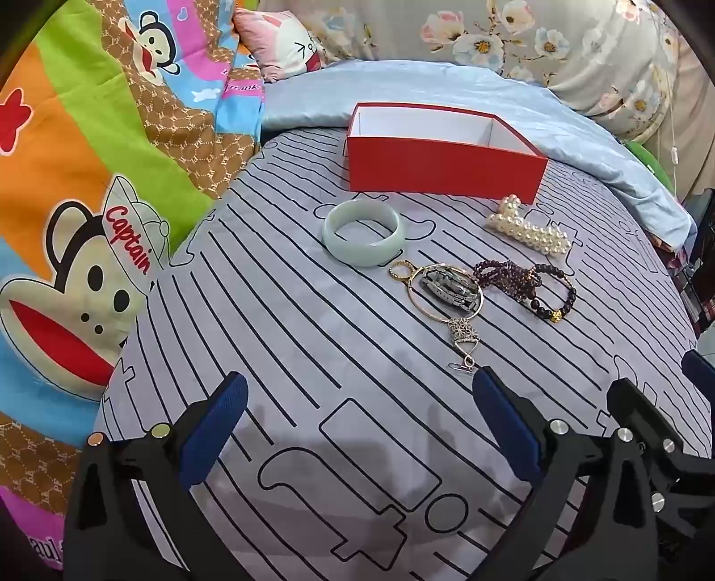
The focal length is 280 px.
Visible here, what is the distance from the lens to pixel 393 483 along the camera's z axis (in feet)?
0.412

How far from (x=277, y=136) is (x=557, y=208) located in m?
0.486

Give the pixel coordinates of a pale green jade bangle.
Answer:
[364, 233]

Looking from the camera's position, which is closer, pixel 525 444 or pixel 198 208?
pixel 525 444

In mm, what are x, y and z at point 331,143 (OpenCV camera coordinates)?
(-40, -229, 385)

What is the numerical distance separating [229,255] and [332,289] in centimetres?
10.8

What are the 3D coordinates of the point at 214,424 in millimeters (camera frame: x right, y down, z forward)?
(-50, 47, 79)

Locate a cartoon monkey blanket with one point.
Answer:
(90, 179)

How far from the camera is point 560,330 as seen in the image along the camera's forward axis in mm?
180

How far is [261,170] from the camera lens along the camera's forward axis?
34.3cm

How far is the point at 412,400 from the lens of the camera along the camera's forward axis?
0.158 meters

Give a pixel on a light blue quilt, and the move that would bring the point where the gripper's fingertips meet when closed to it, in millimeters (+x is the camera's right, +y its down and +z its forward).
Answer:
(514, 103), offset (459, -582, 437)

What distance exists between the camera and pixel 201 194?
0.363 metres

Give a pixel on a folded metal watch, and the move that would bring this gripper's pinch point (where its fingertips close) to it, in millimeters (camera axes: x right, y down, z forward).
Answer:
(447, 291), offset (68, -34, 70)

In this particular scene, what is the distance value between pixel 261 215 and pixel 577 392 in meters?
0.333

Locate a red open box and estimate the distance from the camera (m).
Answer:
[443, 172], 0.270 m

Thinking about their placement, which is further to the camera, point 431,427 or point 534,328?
point 534,328

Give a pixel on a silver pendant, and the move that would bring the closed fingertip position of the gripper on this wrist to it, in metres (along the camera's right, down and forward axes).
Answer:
(465, 344), offset (0.076, 0.004, 0.050)

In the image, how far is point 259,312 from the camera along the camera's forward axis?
0.200 metres

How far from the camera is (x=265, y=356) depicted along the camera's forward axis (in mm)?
179

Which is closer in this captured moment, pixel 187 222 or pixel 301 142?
pixel 187 222

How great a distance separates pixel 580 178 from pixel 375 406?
0.519m

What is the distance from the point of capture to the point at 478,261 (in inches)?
8.92
